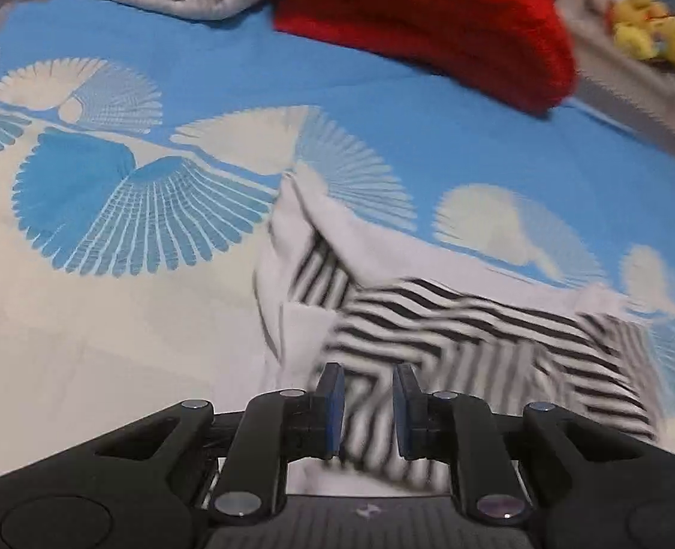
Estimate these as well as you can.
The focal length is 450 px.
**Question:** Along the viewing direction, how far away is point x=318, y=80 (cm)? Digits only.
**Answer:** 59.1

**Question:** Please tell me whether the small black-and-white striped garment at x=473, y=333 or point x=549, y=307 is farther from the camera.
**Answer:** point x=549, y=307

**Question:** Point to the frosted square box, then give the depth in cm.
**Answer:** Frosted square box not found

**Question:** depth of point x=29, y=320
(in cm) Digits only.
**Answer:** 27.9

